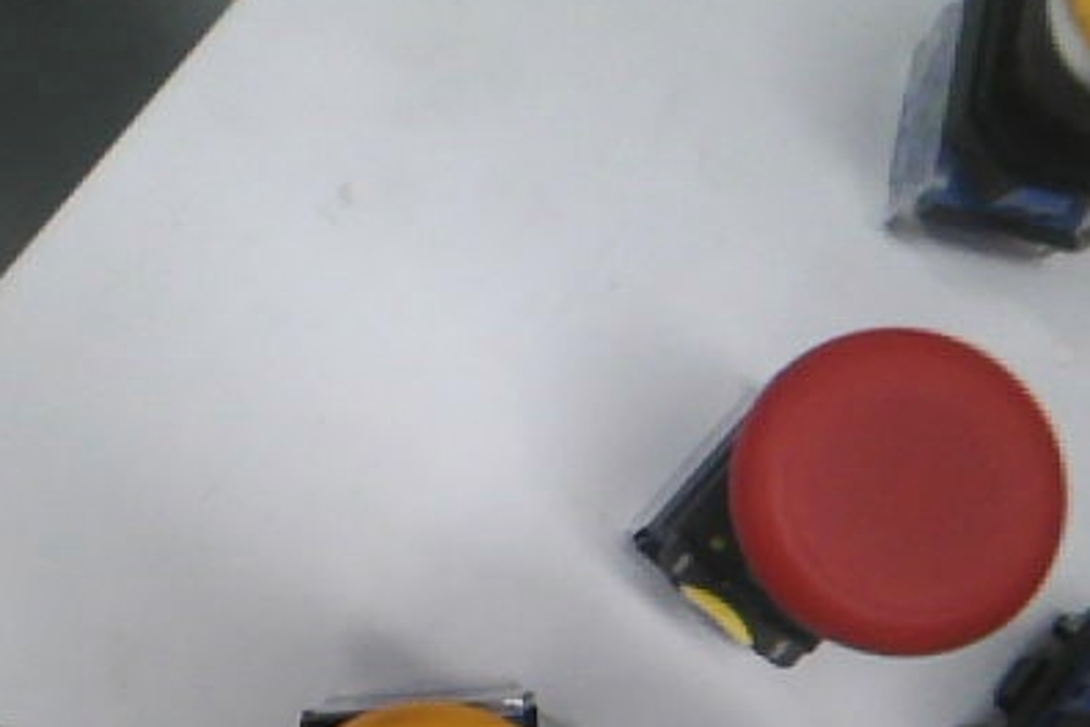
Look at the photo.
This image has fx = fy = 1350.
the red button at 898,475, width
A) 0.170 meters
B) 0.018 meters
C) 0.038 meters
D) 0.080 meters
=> C
